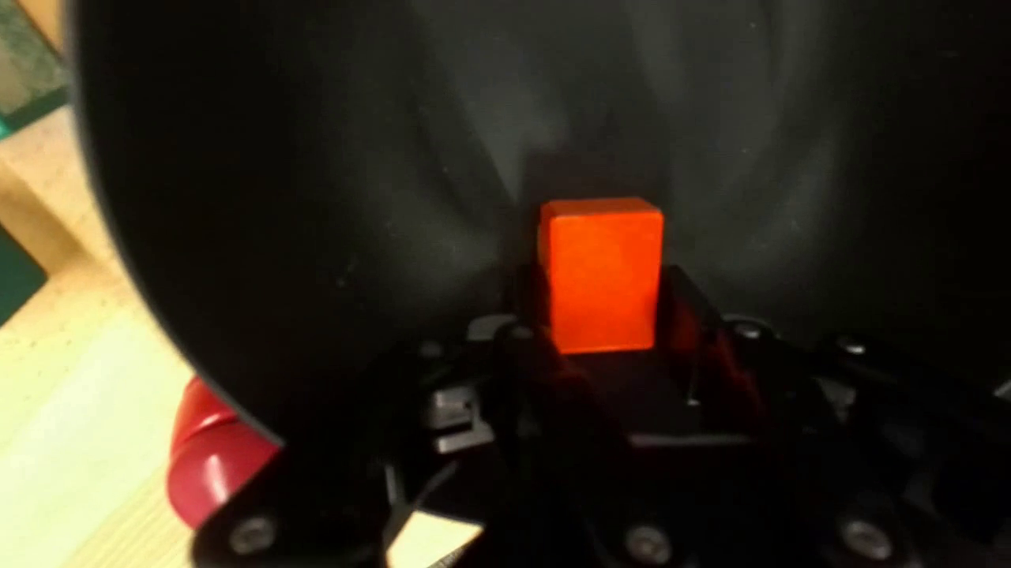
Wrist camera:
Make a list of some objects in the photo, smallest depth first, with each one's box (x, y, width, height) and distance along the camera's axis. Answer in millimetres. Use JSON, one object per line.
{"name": "black bowl", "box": [69, 0, 942, 439], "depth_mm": 132}
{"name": "red plastic object", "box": [167, 377, 110, 151], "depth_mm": 146}

